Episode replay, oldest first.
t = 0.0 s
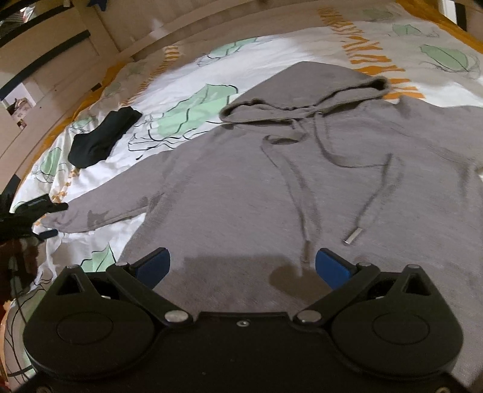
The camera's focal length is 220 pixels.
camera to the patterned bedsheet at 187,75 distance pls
26.4 inches
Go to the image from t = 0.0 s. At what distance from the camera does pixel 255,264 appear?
7.8 inches
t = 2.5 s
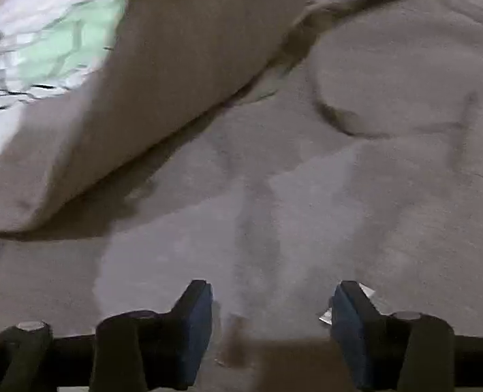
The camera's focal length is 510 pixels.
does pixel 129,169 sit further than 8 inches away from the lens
yes
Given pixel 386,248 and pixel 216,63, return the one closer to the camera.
pixel 386,248
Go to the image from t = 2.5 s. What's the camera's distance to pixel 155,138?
10.4 inches
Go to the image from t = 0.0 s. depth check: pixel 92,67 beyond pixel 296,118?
yes
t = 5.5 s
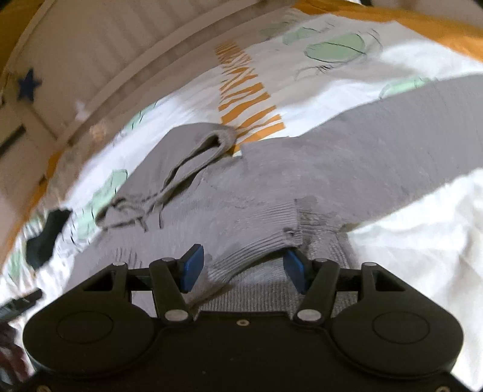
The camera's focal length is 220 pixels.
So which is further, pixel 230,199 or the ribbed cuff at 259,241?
pixel 230,199
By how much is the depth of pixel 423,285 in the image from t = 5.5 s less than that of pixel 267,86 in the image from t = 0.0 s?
11.9 inches
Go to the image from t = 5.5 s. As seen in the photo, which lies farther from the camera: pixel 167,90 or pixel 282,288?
pixel 167,90
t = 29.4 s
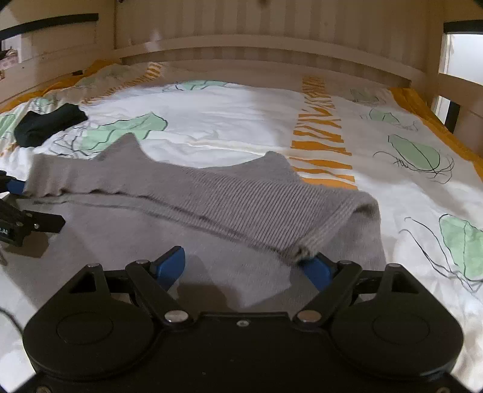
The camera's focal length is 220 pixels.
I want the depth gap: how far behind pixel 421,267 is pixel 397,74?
24.7 inches
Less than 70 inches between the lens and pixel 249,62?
yes
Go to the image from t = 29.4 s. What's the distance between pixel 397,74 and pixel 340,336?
48.2 inches
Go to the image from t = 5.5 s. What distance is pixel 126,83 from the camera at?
39.7 inches
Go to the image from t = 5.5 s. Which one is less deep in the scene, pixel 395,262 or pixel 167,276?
pixel 167,276
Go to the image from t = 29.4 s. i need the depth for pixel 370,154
14.0 inches
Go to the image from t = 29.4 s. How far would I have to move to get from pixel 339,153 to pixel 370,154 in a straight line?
2.8 inches
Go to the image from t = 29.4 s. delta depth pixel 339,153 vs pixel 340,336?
11.9 inches
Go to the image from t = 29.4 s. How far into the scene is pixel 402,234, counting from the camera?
7.8 inches
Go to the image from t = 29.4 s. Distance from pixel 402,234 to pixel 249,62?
43.0 inches
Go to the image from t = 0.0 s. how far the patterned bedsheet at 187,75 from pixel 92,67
35.1 inches
